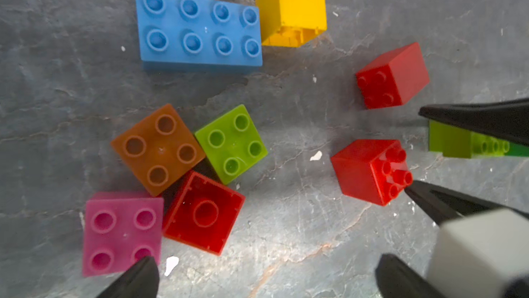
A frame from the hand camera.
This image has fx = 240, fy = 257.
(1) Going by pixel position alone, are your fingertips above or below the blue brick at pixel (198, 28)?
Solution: below
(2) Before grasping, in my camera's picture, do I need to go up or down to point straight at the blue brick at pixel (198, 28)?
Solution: up
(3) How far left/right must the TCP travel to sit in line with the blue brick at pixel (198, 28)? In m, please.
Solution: left by 0.035 meters
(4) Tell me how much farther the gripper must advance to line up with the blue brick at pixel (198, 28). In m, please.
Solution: ~0.072 meters
